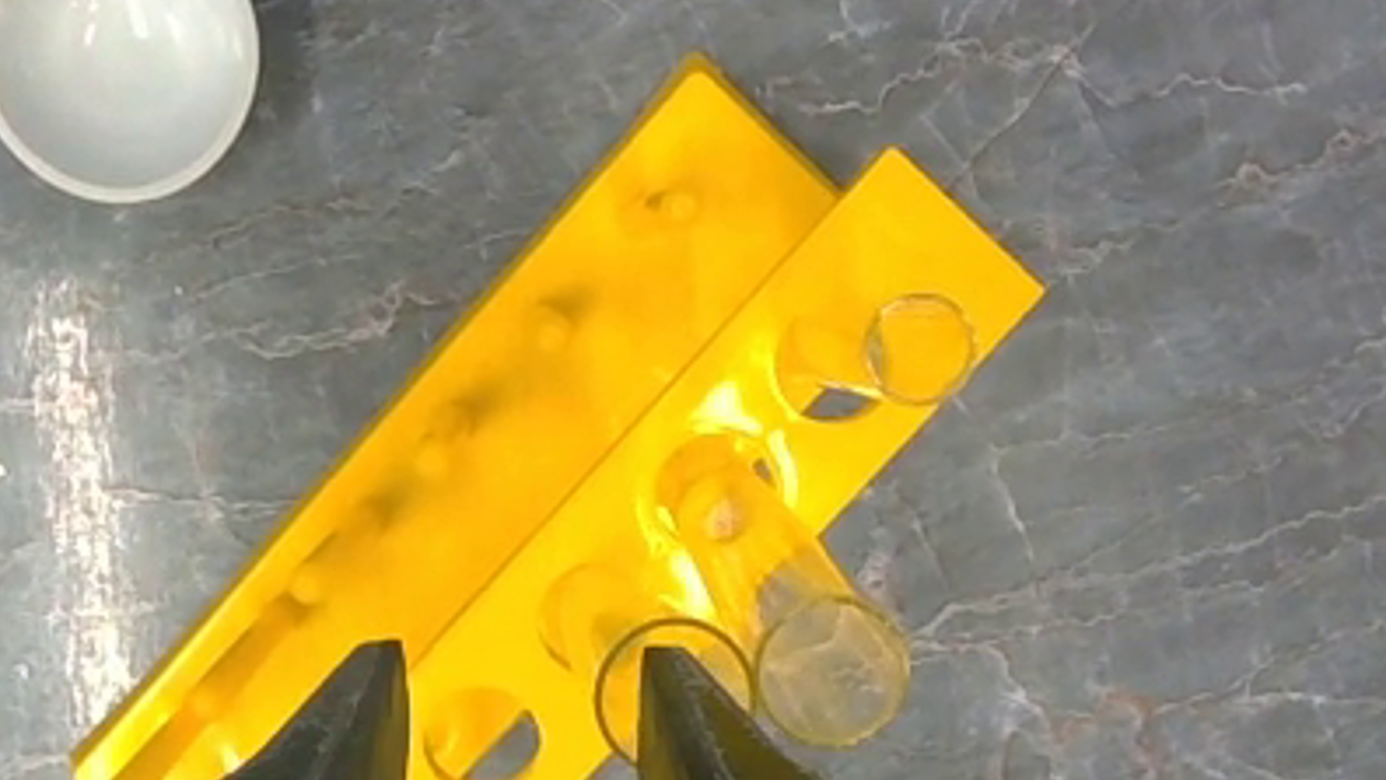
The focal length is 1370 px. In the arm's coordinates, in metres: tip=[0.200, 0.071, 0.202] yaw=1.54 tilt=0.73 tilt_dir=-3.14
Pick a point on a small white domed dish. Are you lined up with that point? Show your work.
Small white domed dish: pixel (106, 26)
Going straight down, the gripper lands at: (542, 523)
Error right in the picture ≈ -0.100 m
Error up in the picture ≈ 0.104 m
Picture right, in the arm's axes = (cos(yaw), sin(yaw)) = (cos(1.54), sin(1.54)) = (0.031, 1.000)
Picture up, in the arm's axes = (-sin(yaw), cos(yaw)) = (-1.000, 0.031)
Move = error right · picture right + error up · picture up = -0.100 · (0.031, 1.000) + 0.104 · (-1.000, 0.031) = (-0.107, -0.097) m
Target = tip + move = (0.200, 0.071) + (-0.107, -0.097) = (0.093, -0.026) m
Distance to move = √((-0.107)² + (-0.097)²) = 0.144 m
Lined up (within 0.02 m)? 0.144 ≥ 0.02, so no
